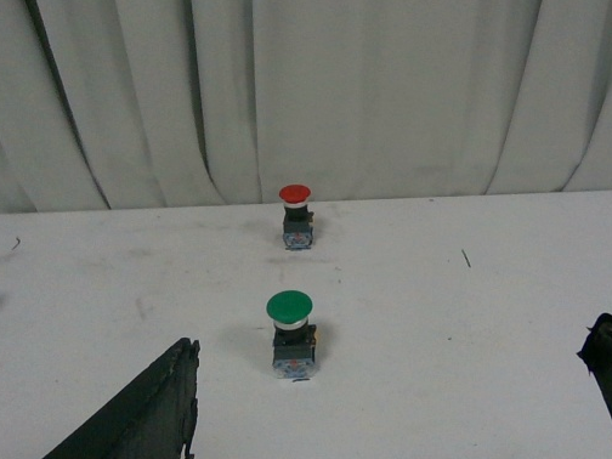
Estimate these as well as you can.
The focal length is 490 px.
Where along the depth axis is the surface at (347, 208), counting from the camera?
I'd estimate 70 cm.
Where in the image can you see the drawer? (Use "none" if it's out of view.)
none
What distance is the surface at (249, 253) from the camera at?
62 cm.
Can the camera see the green button right now?
Yes
Give the depth of the red button relative to the camera. (Use "none" if it's out of view.)
59 cm or so.
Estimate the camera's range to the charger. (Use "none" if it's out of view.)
none
